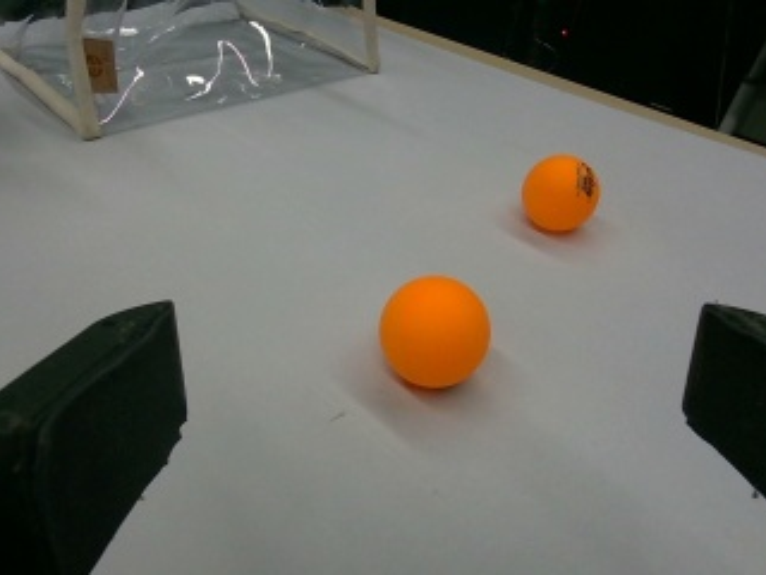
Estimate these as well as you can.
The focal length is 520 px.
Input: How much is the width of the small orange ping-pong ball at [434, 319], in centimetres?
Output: Around 3.8 centimetres.
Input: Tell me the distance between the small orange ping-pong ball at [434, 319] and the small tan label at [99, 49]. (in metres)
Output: Around 0.286 metres.
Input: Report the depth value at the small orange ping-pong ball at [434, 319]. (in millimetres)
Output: Around 174 millimetres.
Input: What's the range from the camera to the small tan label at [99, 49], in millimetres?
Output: Around 316 millimetres.
